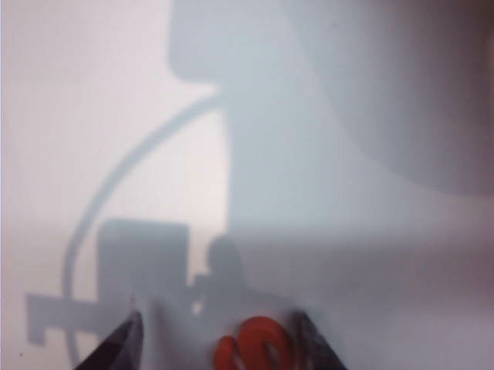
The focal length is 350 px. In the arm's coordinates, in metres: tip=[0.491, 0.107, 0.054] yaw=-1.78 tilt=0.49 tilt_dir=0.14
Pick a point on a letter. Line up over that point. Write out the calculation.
Letter: at (251, 348)
Where the gripper would land: (228, 303)
Gap right in the image ≈ 0.007 m
Gap up in the image ≈ -0.011 m
Image right, in the arm's axes = (cos(yaw), sin(yaw)) = (cos(-1.78), sin(-1.78)) = (-0.208, -0.978)
Image up, in the arm's axes = (-sin(yaw), cos(yaw)) = (0.978, -0.208)
Move = gap right * image right + gap up * image up = 0.007 * (-0.208, -0.978) + (-0.011) * (0.978, -0.208) = (-0.012, -0.005) m
Goal = tip + move = (0.491, 0.107) + (-0.012, -0.005) = (0.479, 0.102) m
Distance to move = sqrt((-0.012)^2 + (-0.005)^2) = 0.013 m
Already lined up (within 0.02 m)? 0.013 < 0.02, so yes
